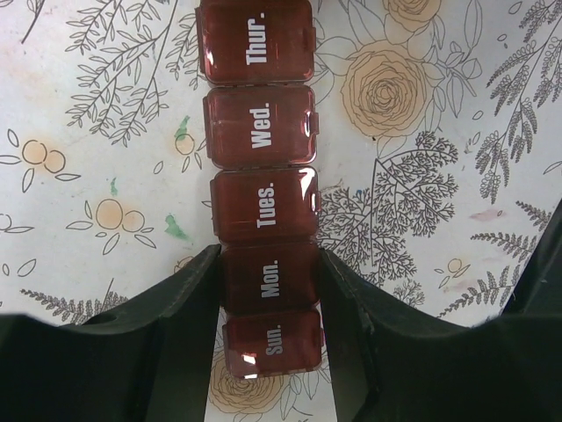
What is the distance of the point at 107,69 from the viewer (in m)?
0.133

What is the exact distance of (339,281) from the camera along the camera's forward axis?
104 mm

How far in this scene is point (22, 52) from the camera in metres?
0.128

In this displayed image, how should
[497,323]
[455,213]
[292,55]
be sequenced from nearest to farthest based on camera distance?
1. [497,323]
2. [292,55]
3. [455,213]

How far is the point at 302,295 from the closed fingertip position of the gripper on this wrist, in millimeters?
24

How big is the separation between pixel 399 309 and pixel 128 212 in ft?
0.367

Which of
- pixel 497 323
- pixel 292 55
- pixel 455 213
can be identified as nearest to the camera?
pixel 497 323

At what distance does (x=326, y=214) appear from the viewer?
155mm

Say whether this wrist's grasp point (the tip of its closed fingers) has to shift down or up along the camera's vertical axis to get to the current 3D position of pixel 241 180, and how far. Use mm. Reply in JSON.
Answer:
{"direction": "up", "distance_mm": 30}

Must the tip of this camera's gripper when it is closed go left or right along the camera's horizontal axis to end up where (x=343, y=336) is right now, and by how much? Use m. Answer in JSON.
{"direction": "right", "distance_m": 0.020}

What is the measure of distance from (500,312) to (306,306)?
0.114 meters

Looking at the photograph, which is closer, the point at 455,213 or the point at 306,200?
the point at 306,200

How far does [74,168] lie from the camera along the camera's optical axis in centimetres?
13.7

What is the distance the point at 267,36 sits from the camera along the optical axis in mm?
117

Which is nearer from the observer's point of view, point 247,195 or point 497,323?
point 497,323

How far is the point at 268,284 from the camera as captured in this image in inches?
5.20

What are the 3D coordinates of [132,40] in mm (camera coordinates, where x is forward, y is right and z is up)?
(132, -55, 67)

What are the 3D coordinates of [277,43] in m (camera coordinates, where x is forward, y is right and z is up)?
(0.118, 0.001, 0.059)

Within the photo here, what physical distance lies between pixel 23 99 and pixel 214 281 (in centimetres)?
10.1

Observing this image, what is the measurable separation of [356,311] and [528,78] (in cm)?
14.9

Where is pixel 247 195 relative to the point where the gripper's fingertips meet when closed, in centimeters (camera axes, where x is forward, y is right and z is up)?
(-2.3, -0.8, 2.5)

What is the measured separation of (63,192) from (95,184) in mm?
13

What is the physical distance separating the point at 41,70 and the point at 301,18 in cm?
9.9

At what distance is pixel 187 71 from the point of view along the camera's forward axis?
13.7cm

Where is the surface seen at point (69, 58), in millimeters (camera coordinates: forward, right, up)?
(130, -78, 59)

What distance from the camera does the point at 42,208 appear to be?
0.138 meters
